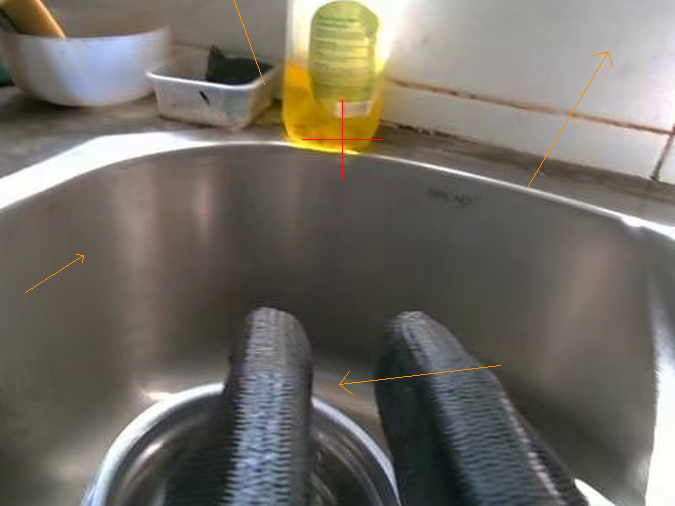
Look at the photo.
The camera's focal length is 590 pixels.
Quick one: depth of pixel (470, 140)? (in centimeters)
43.7

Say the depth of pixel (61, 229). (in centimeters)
33.5

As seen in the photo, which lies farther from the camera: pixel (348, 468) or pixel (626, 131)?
pixel (626, 131)

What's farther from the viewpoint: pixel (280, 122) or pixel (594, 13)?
pixel (280, 122)

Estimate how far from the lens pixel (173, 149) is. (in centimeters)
38.9

